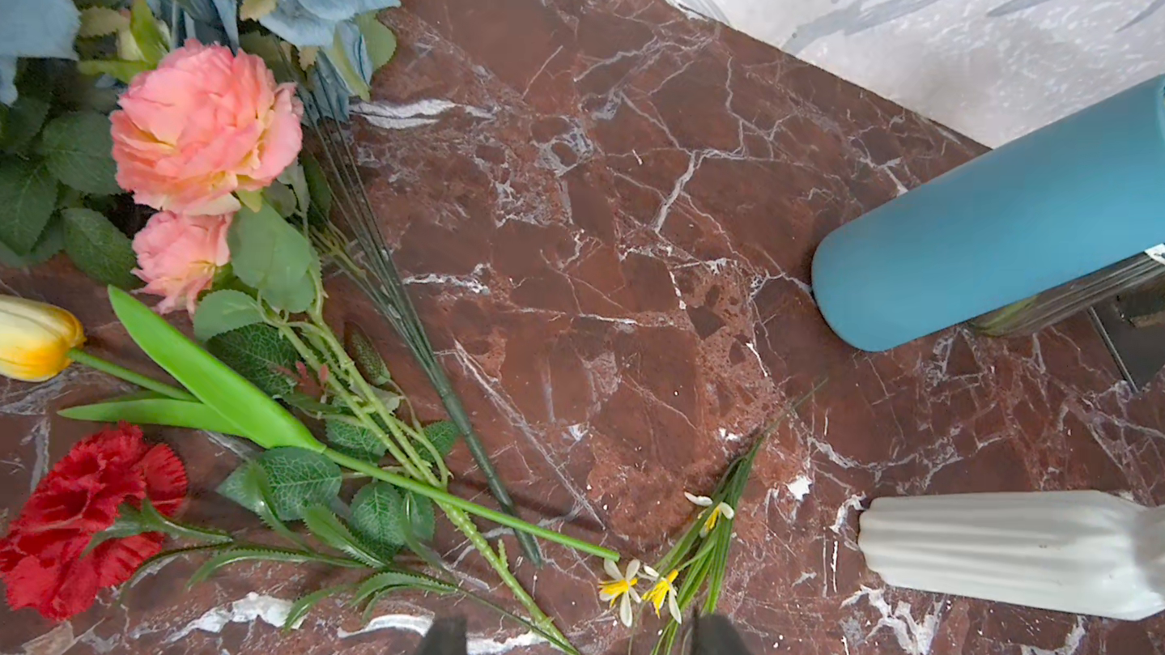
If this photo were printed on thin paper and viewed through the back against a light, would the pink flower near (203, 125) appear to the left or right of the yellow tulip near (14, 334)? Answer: left
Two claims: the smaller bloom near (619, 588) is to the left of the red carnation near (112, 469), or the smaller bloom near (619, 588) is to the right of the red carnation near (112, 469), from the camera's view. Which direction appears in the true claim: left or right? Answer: right
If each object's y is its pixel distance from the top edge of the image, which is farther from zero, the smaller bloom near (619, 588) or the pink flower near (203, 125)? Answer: the smaller bloom
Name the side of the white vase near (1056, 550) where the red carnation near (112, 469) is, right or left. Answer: left
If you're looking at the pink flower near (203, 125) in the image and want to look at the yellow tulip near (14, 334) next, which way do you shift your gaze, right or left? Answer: left
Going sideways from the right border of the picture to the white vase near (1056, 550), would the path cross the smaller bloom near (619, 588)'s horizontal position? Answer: no
